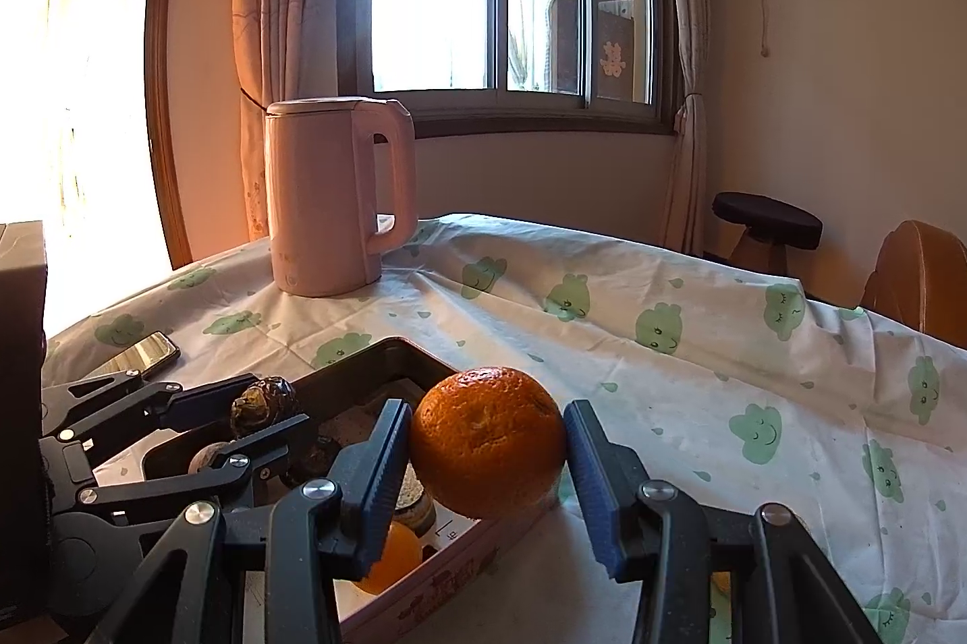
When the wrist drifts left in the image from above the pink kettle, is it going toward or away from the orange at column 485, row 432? away from
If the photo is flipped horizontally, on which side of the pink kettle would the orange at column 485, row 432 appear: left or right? left
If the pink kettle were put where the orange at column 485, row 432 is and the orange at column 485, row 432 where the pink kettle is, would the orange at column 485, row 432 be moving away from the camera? yes
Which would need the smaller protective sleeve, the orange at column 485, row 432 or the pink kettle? the orange
